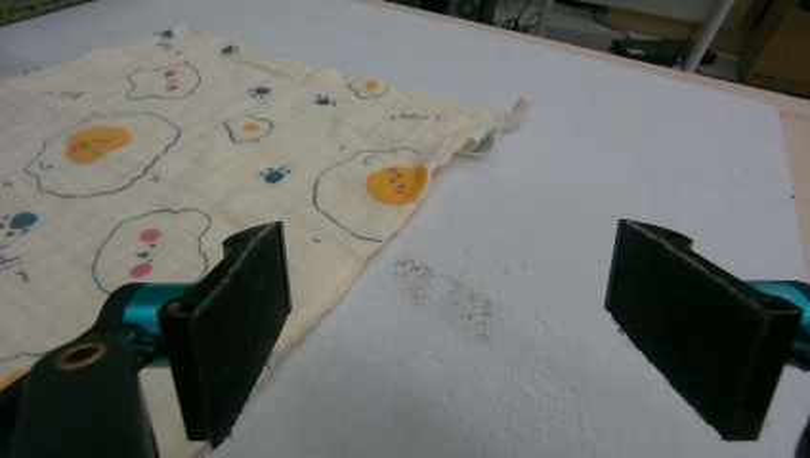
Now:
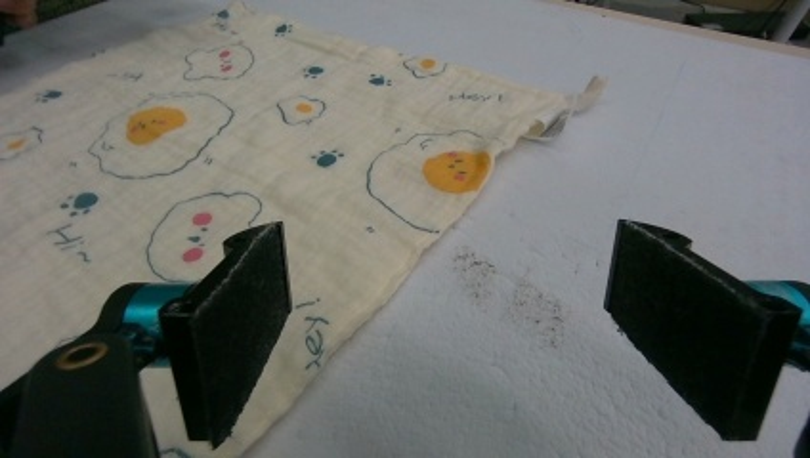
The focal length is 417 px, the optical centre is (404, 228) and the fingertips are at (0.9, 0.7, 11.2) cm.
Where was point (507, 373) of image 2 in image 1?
[443, 364]
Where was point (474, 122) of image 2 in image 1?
[413, 139]
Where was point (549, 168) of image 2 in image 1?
[480, 181]
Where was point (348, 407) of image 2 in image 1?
[298, 404]
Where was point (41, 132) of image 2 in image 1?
out of view
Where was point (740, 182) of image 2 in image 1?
[643, 190]
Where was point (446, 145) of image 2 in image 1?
[387, 161]
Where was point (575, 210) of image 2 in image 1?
[504, 218]
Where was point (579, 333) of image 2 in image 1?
[507, 325]
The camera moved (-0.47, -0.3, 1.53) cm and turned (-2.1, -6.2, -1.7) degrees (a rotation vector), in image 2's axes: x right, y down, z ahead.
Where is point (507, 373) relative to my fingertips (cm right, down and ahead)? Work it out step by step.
Same point in image 1: (443, 364)
Lens distortion: small
With the camera's turn undone = (443, 364) rotated by (2.1, 6.2, 1.7) degrees = (485, 351)
Parallax in x = 485 - 507 = -22 px
Pixels from centre = 485 - 404 = 81 px
Depth = (focal length × move right - pixels from centre × move ahead) / parallax = (417 × (-0.47) - 81 × 1.53) / (-22) = (-195.99 - 123.93) / (-22) = -319.92 / (-22) = 14.5 cm
Right of the camera = (x - centre x) × depth / focal length = (507 - 404) × 14.5 / 417 = 3.6 cm
Down from the camera = (y - centre y) × depth / focal length = (373 - 228) × 14.5 / 417 = 5.0 cm
From the fingertips = (right, down, depth) - fingertips = (3.6, 5.0, 14.5) - (0.9, 0.7, 11.2) = (2.7, 4.3, 3.3) cm
Between the fingers? no
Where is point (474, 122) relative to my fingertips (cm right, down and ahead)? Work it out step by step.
Same point in image 1: (413, 139)
Lens distortion: small
With the camera's turn undone = (413, 139) rotated by (2.1, 6.2, 1.7) degrees = (462, 123)
Parallax in x = 462 - 474 = -12 px
Pixels from centre = 462 - 404 = 58 px
Depth = (focal length × move right - pixels from centre × move ahead) / parallax = (417 × (-0.47) - 58 × 1.53) / (-12) = (-195.99 - 88.74) / (-12) = -284.73 / (-12) = 23.7 cm
Right of the camera = (x - centre x) × depth / focal length = (474 - 404) × 23.7 / 417 = 4.0 cm
Down from the camera = (y - centre y) × depth / focal length = (122 - 228) × 23.7 / 417 = -6.0 cm
From the fingertips = (right, down, depth) - fingertips = (4.0, -6.0, 23.7) - (0.9, 0.7, 11.2) = (3.1, -6.7, 12.5) cm
Between the fingers? no
